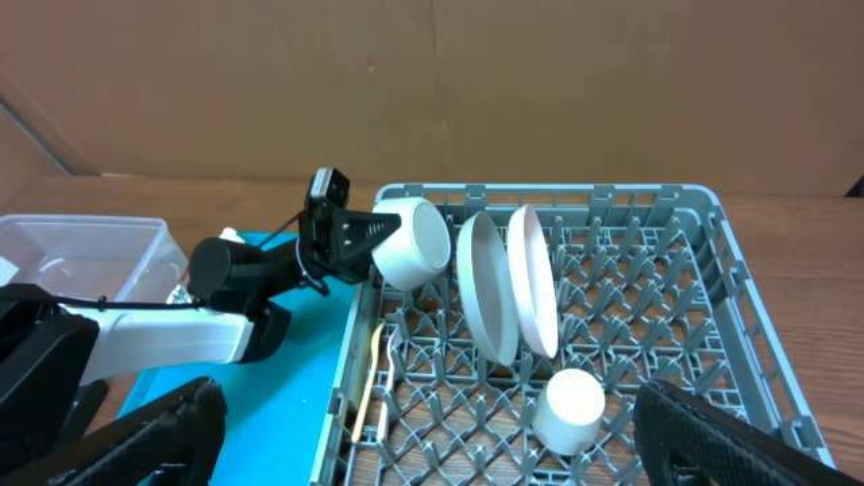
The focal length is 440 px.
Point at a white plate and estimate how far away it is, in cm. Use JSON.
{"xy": [483, 312], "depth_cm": 49.1}
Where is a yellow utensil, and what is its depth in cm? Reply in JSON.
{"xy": [375, 332], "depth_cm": 58.8}
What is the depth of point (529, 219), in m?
0.530
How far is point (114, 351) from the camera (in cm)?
36.0
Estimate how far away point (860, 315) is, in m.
0.579
